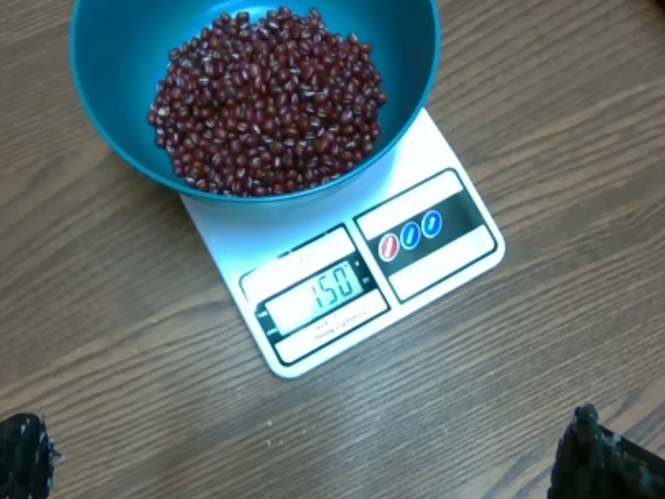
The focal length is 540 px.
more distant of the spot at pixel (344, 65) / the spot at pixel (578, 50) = spot at pixel (578, 50)
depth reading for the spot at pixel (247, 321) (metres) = 0.291
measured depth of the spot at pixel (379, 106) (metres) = 0.293
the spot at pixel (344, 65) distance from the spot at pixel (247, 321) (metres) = 0.151
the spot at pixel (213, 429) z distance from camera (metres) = 0.291
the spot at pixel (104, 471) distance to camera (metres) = 0.282
